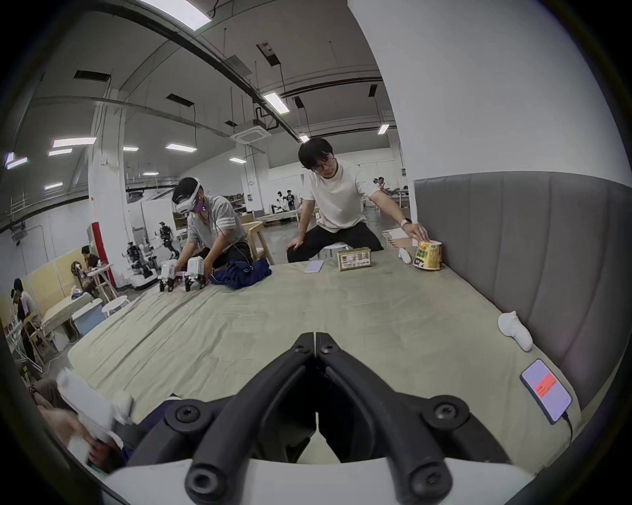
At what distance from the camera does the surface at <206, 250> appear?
Maybe 1405mm.

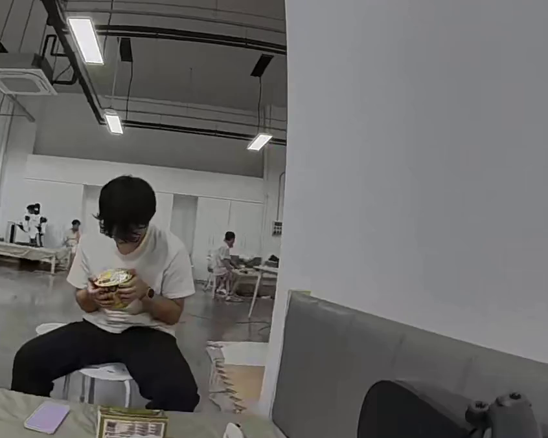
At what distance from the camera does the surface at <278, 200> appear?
Maybe 9900mm.

